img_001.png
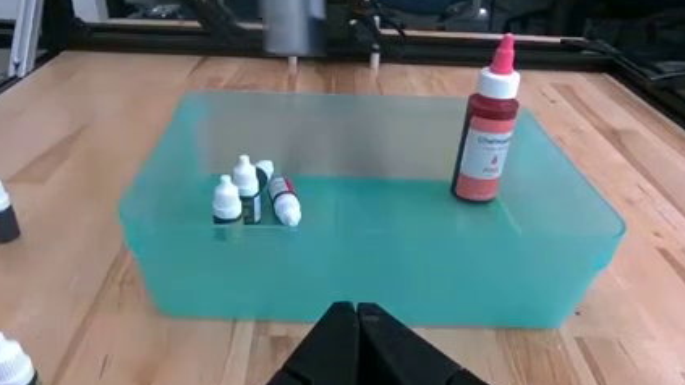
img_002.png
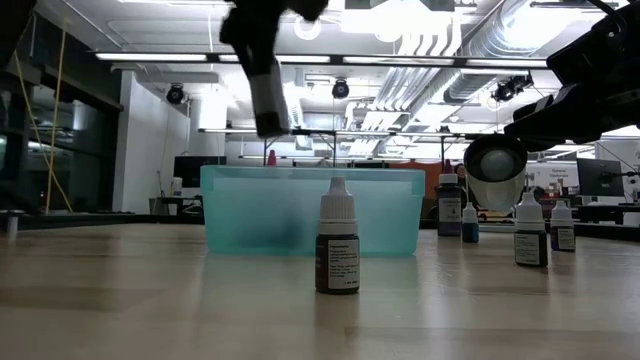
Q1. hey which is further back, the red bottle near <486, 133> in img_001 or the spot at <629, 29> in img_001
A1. The spot at <629, 29> in img_001.

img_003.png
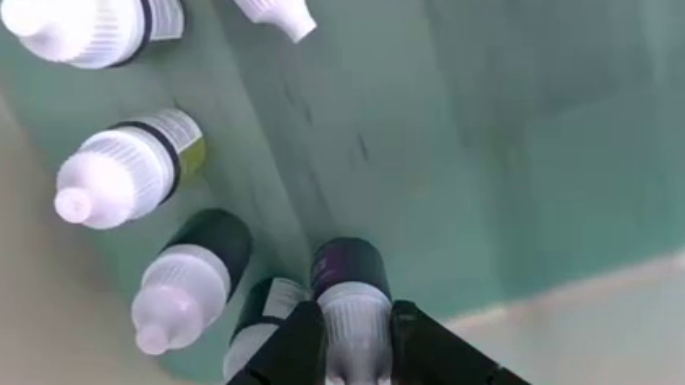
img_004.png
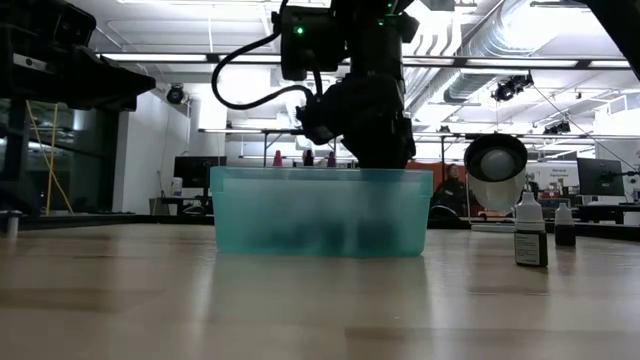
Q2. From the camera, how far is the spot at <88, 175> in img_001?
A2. About 412 mm.

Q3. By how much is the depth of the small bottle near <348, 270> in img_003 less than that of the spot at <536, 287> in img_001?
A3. 158 mm.

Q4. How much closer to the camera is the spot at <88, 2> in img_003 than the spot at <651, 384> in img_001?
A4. 182 mm.

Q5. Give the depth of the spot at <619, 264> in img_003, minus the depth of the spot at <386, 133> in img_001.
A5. -274 mm.

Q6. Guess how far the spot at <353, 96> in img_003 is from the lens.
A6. About 126 mm.

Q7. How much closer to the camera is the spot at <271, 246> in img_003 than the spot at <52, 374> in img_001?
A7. 105 mm.

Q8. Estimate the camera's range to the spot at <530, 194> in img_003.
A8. About 132 mm.

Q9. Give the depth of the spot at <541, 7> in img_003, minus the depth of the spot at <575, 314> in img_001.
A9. -187 mm.

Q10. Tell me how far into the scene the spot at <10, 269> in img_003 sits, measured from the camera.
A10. About 141 mm.

